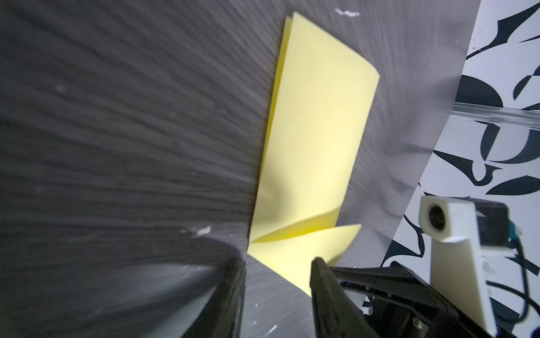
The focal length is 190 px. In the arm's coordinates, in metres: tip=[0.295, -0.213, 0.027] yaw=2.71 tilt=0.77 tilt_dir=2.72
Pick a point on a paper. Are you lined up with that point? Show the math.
Paper: pixel (315, 131)
Spot straight below the gripper: (254, 253)
Gap right in the image ≈ 0.044 m
Gap up in the image ≈ 0.055 m
Image right, in the arm's axes = (cos(yaw), sin(yaw)) = (cos(2.71), sin(2.71)) = (-0.908, 0.418)
Image up, in the arm's axes = (-sin(yaw), cos(yaw)) = (-0.418, -0.908)
Move = gap right * image right + gap up * image up = 0.044 * (-0.908, 0.418) + 0.055 * (-0.418, -0.908) = (-0.063, -0.032) m
New position = tip + move = (0.295, -0.213) + (-0.063, -0.032) = (0.232, -0.245) m
Length of the move = sqrt((-0.063)^2 + (-0.032)^2) = 0.071 m
Lined up (within 0.02 m)? 0.071 >= 0.02, so no
